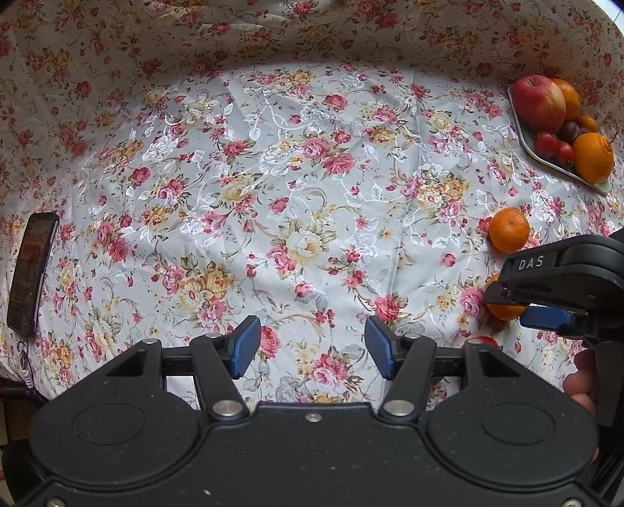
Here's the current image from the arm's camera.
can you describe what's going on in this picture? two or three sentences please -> a table is covered with a white floral cloth, with a plate of mixed fruit toward the upper right and some orange citrus fruit near it. a black gripper with blue pads fills the bottom of the frame, and another similar one is held by a hand on the right, by one of the oranges. a dark phone lies at the left edge.
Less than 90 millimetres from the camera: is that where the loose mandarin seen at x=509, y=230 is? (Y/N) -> N.
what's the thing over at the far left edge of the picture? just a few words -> a dark smartphone
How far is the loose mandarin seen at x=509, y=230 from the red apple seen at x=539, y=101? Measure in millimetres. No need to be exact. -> 174 millimetres.
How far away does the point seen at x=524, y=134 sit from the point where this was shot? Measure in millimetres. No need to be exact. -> 260 millimetres.
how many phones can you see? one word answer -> one
